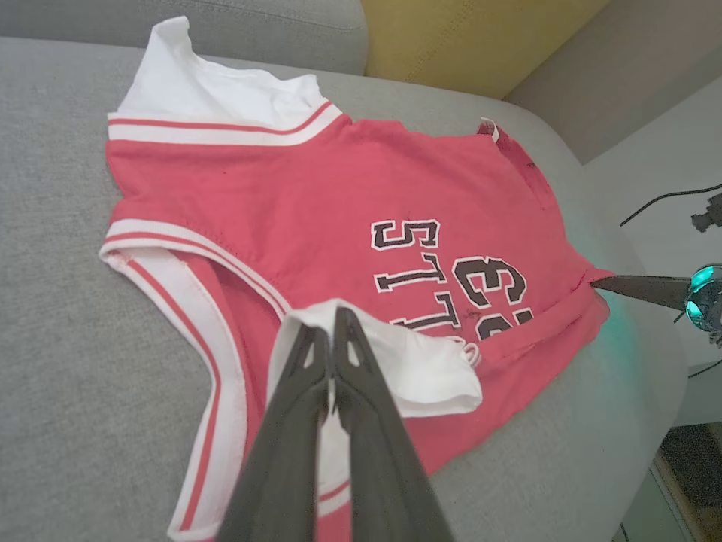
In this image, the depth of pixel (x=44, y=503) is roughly 0.11 m.
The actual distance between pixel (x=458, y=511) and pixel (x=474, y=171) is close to 0.27 m.
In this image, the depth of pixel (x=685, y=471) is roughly 0.65 m.
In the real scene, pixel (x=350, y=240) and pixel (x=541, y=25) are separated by 0.54 m, point to point.
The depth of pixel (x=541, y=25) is 0.56 m.
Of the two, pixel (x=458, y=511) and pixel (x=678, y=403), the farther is pixel (x=678, y=403).
